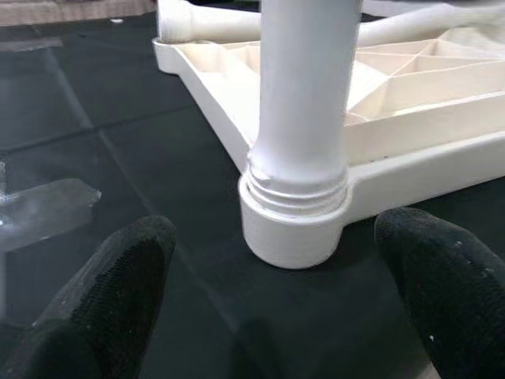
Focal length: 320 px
<question>What is the true 3D distance from the point at 467,353 to the point at 102,292? Measure in mm. A rough figure will do.</question>
<answer>73mm.</answer>
<question>please estimate depth for the point at 467,353
Measure in mm. A rough figure will do.</question>
<answer>63mm.</answer>
<question>Ranking the point at 206,185 and the socket located at 298,189 by distance from the camera, which comes out farther?</question>
<answer>The point at 206,185.</answer>
<question>How far is the point at 219,317 away from the socket located at 298,189? Measure in mm. A rough figure will do.</question>
<answer>65mm.</answer>
